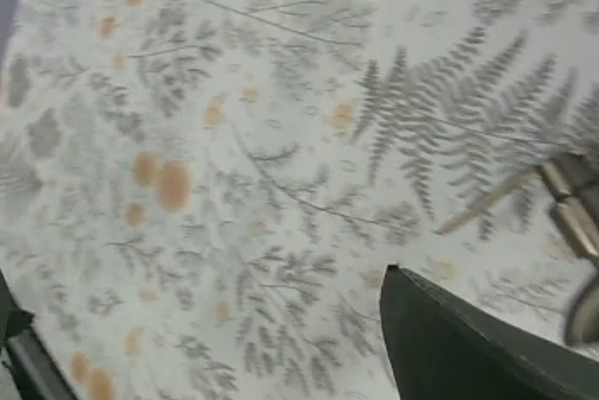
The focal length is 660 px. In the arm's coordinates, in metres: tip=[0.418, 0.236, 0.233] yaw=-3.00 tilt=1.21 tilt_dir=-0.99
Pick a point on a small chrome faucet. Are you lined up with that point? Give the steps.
Small chrome faucet: at (593, 210)
Going straight down, the gripper lands at: (565, 284)
Error right in the picture ≈ 0.023 m
Error up in the picture ≈ 0.029 m
Picture right, in the arm's axes = (cos(yaw), sin(yaw)) = (cos(-3.00), sin(-3.00)) = (-0.990, -0.141)
Picture up, in the arm's axes = (-sin(yaw), cos(yaw)) = (0.141, -0.990)
Move = error right × picture right + error up × picture up = 0.023 × (-0.990, -0.141) + 0.029 × (0.141, -0.990) = (-0.019, -0.032) m
New position = tip + move = (0.418, 0.236) + (-0.019, -0.032) = (0.399, 0.204) m
Length of the move = √((-0.019)² + (-0.032)²) = 0.037 m
Lined up (within 0.02 m)? 0.037 ≥ 0.02, so no
